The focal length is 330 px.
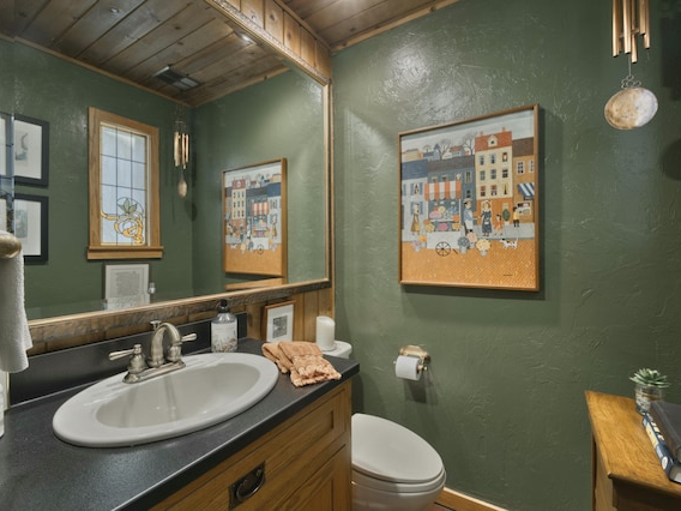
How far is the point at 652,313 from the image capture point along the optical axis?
47.5 inches

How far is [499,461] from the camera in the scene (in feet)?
4.89

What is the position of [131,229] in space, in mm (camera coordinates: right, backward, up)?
(-692, -1098, 85)

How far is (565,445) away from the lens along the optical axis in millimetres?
1353

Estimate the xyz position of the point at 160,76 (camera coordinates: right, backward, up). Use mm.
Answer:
(-637, -1173, 633)

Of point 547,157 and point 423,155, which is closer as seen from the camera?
point 547,157

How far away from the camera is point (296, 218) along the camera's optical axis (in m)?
1.83

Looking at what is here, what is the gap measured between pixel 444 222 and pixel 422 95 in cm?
65

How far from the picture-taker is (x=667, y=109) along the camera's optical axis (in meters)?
1.17

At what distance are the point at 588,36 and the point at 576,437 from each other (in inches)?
62.3

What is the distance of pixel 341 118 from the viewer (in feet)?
6.30

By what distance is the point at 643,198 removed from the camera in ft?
3.98

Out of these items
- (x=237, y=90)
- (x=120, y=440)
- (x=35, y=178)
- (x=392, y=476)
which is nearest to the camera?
(x=120, y=440)

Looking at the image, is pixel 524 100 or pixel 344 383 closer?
pixel 344 383

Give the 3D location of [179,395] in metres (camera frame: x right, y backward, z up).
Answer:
(-0.51, -1.04, -0.44)

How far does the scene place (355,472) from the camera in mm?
1258

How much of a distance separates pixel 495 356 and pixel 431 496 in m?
0.63

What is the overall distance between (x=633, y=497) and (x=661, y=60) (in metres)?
1.39

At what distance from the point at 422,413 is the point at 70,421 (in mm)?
1460

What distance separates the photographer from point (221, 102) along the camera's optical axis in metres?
1.39

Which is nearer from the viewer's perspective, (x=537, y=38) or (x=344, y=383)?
(x=344, y=383)

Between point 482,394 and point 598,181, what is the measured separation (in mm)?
1015

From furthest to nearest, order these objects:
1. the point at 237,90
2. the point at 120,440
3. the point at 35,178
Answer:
1. the point at 237,90
2. the point at 35,178
3. the point at 120,440
